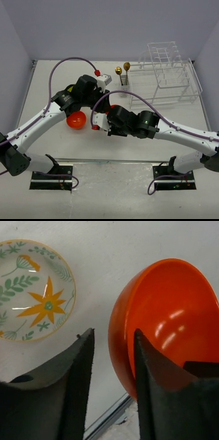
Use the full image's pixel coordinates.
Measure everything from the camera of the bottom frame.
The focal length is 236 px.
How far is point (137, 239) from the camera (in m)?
0.392
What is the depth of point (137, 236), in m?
0.391
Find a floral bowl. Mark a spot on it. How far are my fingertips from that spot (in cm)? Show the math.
Where the fingertips would meet: at (111, 344), depth ≈ 14.8 cm
Floral bowl: at (19, 290), depth ≈ 31.2 cm
Forward = object depth − fingertip depth = 31.2 − 14.8 = 16.4 cm
Right of the fingertips ≈ -13.2 cm
Down from the fingertips ≈ -4.5 cm
Total distance = √(forward² + right² + down²) = √(16.4² + (-13.2)² + (-4.5)²) = 21.5 cm
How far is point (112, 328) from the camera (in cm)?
15.3
